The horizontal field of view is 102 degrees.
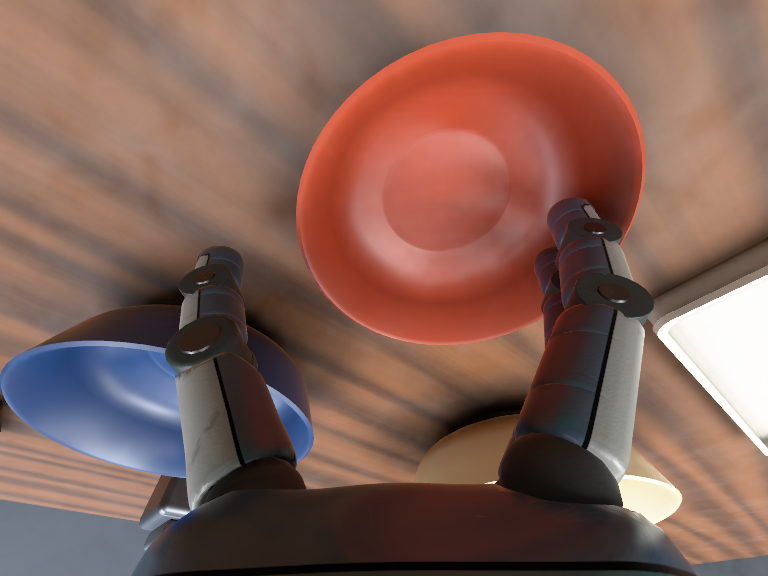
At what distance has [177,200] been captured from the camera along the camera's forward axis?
14.0cm

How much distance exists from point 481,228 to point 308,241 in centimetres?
7.9

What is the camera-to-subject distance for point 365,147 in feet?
0.370

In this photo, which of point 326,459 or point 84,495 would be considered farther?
point 84,495

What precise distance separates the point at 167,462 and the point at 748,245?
364mm

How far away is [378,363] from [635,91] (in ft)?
0.619

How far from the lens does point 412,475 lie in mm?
360

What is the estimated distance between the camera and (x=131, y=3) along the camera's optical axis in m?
0.097

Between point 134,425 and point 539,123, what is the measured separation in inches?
11.24

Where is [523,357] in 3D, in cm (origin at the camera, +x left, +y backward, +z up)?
(-9.6, -21.5, -4.8)

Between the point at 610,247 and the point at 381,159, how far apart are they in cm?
8.0

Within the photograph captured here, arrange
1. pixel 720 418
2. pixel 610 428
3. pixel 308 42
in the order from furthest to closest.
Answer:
pixel 720 418 > pixel 308 42 > pixel 610 428

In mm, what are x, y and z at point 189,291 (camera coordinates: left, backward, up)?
(59, -95, -1)

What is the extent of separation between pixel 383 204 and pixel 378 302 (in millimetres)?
43

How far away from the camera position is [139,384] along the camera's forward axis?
0.687 ft

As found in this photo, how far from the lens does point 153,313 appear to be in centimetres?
14.4

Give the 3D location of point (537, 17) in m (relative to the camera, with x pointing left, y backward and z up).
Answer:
(-0.049, -0.100, 0.086)

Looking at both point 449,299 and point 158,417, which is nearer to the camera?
point 449,299

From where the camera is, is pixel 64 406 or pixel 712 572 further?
pixel 712 572

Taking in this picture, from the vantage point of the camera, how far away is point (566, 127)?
0.336 ft

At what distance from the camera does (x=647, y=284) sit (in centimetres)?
17.3

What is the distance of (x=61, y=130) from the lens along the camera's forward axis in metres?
0.121

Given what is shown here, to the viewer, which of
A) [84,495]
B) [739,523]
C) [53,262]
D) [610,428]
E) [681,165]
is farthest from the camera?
[739,523]
